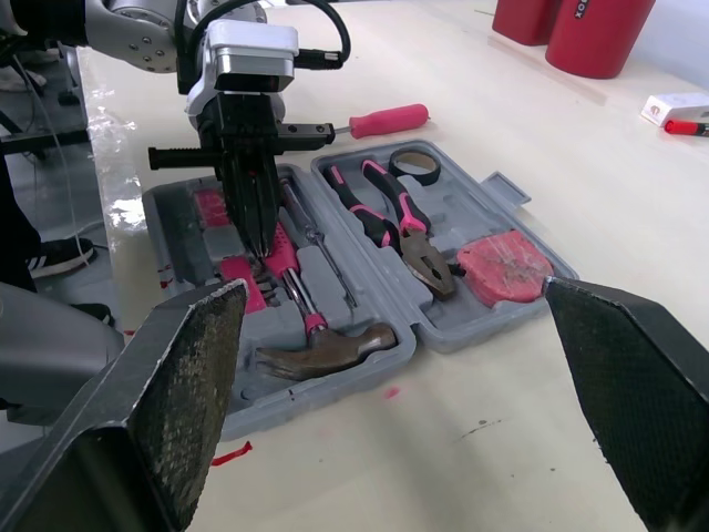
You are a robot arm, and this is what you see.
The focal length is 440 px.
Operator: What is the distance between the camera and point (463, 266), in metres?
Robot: 0.284
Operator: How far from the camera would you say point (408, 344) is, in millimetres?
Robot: 238
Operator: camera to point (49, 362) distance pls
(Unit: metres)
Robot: 0.360
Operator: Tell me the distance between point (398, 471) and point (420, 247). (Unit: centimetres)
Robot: 14.1
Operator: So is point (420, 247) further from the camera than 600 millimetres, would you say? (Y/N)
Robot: N.
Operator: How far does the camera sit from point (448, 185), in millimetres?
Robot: 351
